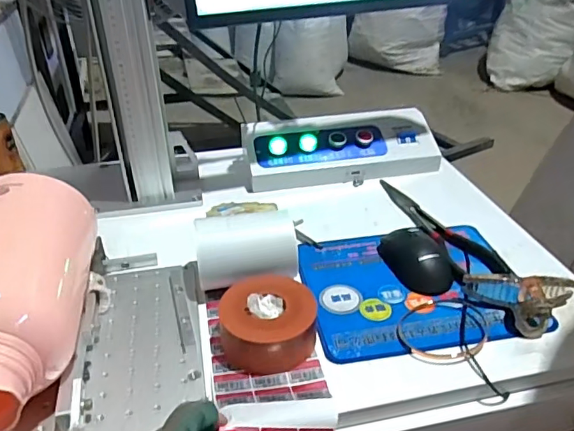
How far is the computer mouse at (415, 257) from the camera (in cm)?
61.0
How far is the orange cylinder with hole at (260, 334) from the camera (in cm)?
50.8
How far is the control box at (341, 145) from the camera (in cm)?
82.7
